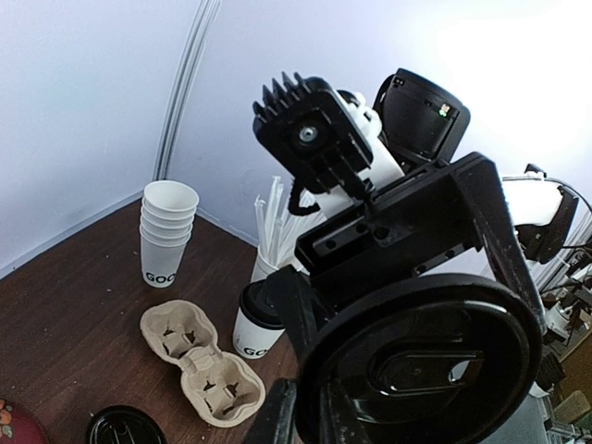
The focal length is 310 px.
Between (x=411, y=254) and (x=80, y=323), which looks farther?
(x=80, y=323)

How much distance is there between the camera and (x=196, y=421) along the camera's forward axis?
352 mm

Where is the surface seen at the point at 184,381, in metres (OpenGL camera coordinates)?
(-0.157, -0.197, -0.356)

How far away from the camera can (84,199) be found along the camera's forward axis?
1.796ft

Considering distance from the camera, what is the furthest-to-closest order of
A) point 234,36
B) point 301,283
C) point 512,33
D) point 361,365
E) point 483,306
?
1. point 234,36
2. point 512,33
3. point 301,283
4. point 361,365
5. point 483,306

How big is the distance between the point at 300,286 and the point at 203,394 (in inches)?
13.48

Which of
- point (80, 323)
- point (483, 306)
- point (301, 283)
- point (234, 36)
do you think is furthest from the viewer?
point (234, 36)

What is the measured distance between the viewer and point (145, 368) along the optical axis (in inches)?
15.01

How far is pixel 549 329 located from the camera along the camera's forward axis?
99.0 centimetres

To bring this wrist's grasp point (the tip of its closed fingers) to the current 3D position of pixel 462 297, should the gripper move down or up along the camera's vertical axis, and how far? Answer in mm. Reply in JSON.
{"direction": "up", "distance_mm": 35}

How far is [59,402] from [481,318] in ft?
1.513

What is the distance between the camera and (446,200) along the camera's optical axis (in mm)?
142

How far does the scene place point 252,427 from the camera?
65 millimetres

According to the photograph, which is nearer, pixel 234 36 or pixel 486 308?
pixel 486 308

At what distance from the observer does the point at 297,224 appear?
515 mm

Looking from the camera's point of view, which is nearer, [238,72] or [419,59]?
[419,59]

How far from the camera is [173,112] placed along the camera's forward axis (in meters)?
0.694

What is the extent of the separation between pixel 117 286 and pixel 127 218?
0.671 ft

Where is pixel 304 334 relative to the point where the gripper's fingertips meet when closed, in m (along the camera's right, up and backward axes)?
(-0.001, 0.007, -0.041)

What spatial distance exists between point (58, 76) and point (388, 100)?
19.77 inches

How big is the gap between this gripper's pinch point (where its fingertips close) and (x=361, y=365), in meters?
0.021

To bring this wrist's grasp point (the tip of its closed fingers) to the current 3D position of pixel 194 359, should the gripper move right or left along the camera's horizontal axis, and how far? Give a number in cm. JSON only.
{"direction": "left", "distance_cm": 15.2}

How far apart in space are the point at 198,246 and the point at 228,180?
196 mm

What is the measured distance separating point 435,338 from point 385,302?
0.033 metres

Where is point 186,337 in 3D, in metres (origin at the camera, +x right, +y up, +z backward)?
(-0.187, -0.168, -0.453)

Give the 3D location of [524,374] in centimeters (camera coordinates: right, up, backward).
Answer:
(7.9, -5.1, -8.4)

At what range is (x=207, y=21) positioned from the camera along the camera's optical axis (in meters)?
0.594
